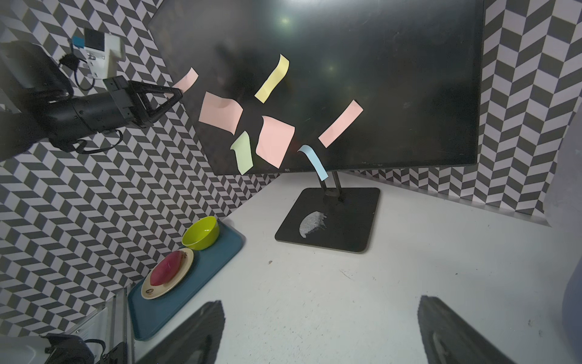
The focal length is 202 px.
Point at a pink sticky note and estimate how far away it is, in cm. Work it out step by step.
Location: (186, 79)
Edges: (179, 89), (196, 72)
Apparent size = √((196 − 179)² + (89 − 72)²) = 24 px
Real size ≈ 4.8 cm
Depth = focal length × real size ÷ apparent size = 202 × 4.8 ÷ 24 = 40.4 cm
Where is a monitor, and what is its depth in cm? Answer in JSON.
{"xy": [377, 79], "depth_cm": 25.0}
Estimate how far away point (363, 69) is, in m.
0.254
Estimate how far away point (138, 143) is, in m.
0.556
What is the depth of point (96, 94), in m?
0.344
